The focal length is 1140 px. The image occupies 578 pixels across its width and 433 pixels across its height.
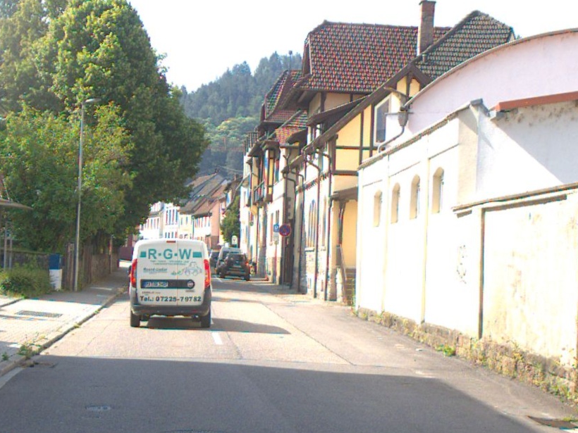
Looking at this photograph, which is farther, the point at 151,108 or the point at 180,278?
the point at 151,108

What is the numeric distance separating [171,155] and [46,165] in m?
15.9

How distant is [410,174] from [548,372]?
10707 mm

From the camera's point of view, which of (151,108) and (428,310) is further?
(151,108)

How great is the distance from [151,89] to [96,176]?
1580 centimetres

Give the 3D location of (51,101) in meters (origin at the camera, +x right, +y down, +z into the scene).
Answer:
(-11.54, -5.35, 54.78)

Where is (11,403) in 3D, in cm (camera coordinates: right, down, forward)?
(-284, 183, 1145)

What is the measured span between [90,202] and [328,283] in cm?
932

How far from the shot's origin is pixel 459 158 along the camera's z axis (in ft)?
66.2

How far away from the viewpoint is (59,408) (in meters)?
11.3

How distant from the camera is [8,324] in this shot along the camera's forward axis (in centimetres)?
2211

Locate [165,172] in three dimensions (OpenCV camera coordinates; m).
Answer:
(-5.87, -2.02, 54.25)

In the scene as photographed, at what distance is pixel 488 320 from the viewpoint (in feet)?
58.7

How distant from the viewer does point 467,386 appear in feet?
49.1

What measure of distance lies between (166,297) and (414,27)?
94.4 ft

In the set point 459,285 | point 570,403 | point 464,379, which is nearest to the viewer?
point 570,403

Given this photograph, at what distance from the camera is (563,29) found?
31.4 m

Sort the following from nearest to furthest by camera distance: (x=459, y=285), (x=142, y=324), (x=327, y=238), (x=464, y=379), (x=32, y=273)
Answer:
(x=464, y=379) → (x=459, y=285) → (x=142, y=324) → (x=32, y=273) → (x=327, y=238)

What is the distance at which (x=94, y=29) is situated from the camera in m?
54.5

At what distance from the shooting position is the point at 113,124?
50566 millimetres

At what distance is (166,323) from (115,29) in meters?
31.4

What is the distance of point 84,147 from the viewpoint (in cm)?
4124

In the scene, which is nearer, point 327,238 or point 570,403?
point 570,403
